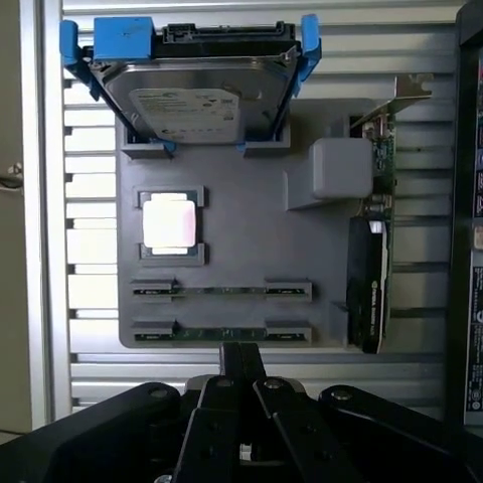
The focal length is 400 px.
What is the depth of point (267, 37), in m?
0.179
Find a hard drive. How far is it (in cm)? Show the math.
Position in the image: (185, 85)
Edge pixels: (83, 81), (304, 79)
Apparent size = sqrt((304 - 83)**2 + (81 - 79)**2) = 221 px
True size ~ 11.2 cm
Depth = focal length * true size / apparent size = 400 * 11.2 / 221 = 20.3 cm
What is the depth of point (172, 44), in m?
0.180
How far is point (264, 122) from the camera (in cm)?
26.7
